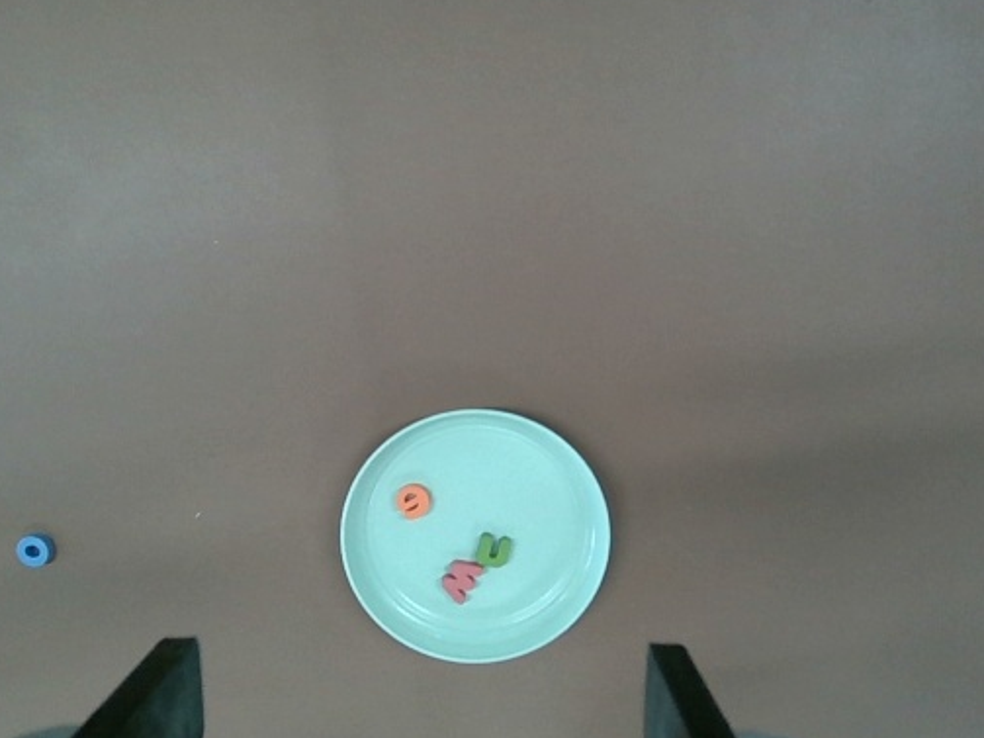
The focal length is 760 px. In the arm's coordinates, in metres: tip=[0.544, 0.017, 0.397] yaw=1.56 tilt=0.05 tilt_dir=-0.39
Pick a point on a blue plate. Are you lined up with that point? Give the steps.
Blue plate: at (499, 474)
Spot straight below the gripper: (469, 377)
Offset right in the picture ≈ 0.021 m
Offset up in the picture ≈ -0.073 m
Picture right, in the arm's axes = (cos(yaw), sin(yaw)) = (cos(1.56), sin(1.56)) = (0.011, 1.000)
Picture up, in the arm's axes = (-sin(yaw), cos(yaw)) = (-1.000, 0.011)
Move = offset right × picture right + offset up × picture up = 0.021 × (0.011, 1.000) + (-0.073) × (-1.000, 0.011) = (0.073, 0.020) m
Target = tip + move = (0.544, 0.017) + (0.073, 0.020) = (0.617, 0.037) m
Length of the move = √(0.073² + 0.020²) = 0.076 m
Lined up (within 0.02 m)? 0.076 ≥ 0.02, so no
